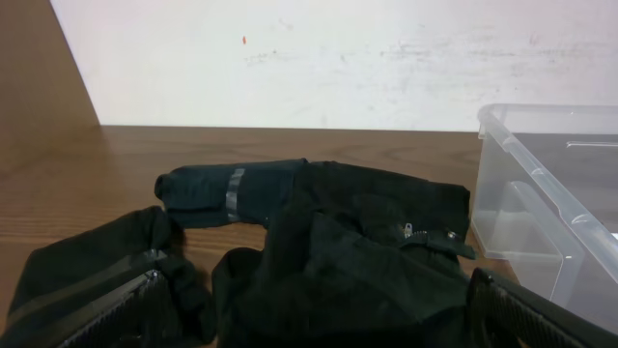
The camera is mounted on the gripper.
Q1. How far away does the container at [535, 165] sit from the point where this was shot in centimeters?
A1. 21.2 cm.

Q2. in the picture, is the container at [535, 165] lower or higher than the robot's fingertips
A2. Higher.

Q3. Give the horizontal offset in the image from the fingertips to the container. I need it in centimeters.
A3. 15.3 cm to the right.

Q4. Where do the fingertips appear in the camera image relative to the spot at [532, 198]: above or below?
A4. Below.

